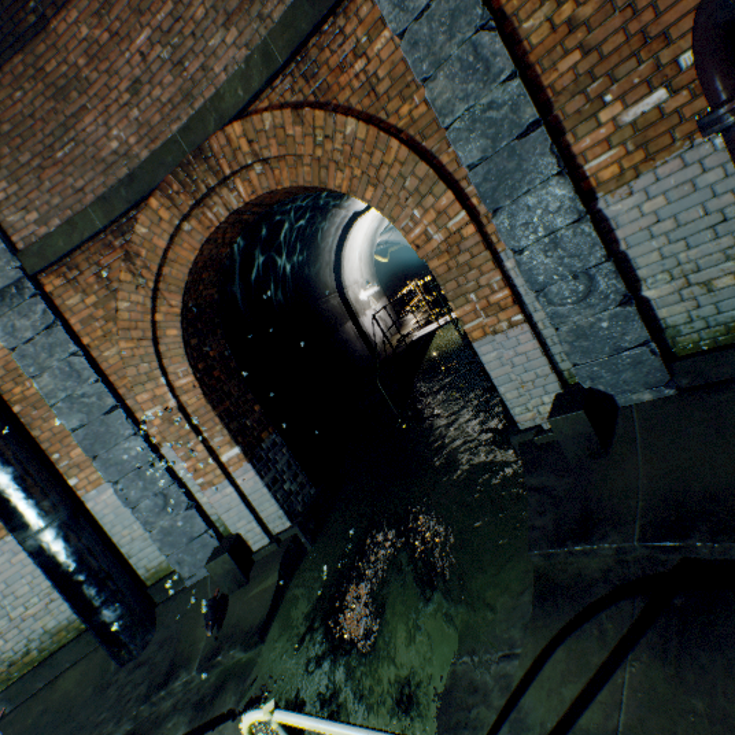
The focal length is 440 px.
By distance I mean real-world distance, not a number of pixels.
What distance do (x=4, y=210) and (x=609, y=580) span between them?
7.08 meters

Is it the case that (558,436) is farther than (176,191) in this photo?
No

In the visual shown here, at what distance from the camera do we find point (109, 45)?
186 inches

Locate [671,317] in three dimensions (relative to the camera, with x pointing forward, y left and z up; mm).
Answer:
(3458, -2436, 400)

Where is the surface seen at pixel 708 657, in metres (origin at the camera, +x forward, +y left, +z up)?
(2.17, -1.72, -1.47)

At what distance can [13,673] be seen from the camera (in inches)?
212

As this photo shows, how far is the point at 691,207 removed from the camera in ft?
10.0

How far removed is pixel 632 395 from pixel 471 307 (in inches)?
64.6

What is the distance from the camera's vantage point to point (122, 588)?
5.31 metres

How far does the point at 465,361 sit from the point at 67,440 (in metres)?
8.41

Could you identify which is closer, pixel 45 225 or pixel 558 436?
pixel 558 436

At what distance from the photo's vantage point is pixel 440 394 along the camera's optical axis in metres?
9.68

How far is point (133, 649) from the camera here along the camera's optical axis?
204 inches

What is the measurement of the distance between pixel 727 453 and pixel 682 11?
2.85 meters

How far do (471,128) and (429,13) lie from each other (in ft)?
2.81

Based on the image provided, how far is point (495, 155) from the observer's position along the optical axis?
3.48m

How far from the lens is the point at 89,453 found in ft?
17.8

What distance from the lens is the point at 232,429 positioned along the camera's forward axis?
5764 millimetres

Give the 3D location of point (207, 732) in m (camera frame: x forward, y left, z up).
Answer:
(3.73, 1.35, -3.10)

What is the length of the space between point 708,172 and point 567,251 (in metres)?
0.98

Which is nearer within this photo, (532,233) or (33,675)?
(532,233)

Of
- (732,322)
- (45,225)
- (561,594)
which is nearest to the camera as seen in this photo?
(561,594)

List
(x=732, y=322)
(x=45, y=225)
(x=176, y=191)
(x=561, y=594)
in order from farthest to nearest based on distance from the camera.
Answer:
(x=45, y=225) > (x=176, y=191) > (x=732, y=322) > (x=561, y=594)
